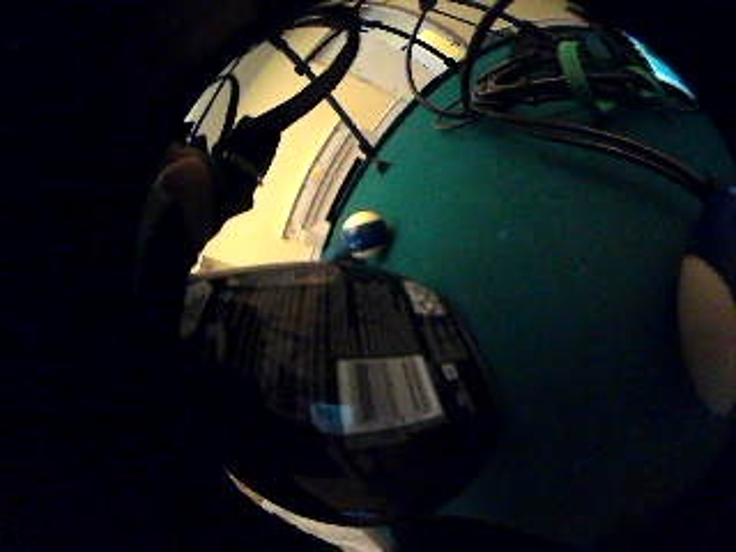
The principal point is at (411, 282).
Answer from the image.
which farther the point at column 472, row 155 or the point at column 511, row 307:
the point at column 472, row 155
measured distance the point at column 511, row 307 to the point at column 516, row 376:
3.5 centimetres
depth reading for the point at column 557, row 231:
6.7 centimetres
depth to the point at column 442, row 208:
15.0 centimetres
